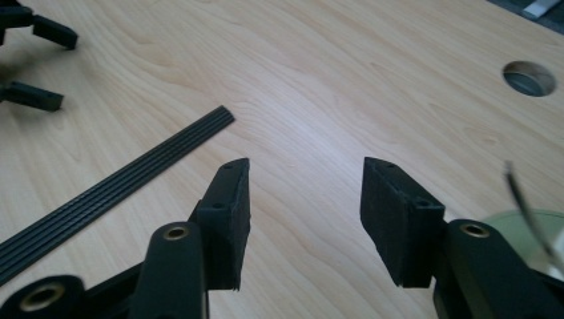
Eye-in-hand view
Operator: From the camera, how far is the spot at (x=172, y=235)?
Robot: About 6.7 cm.
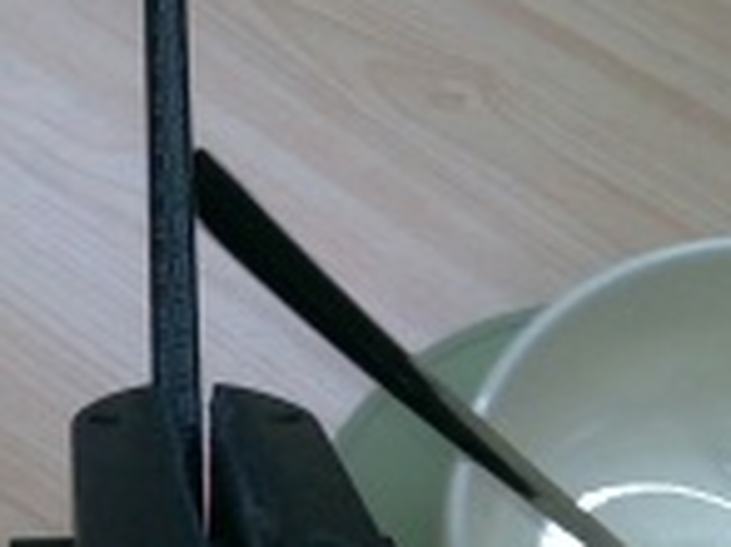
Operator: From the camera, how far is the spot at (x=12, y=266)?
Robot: About 26.6 cm.
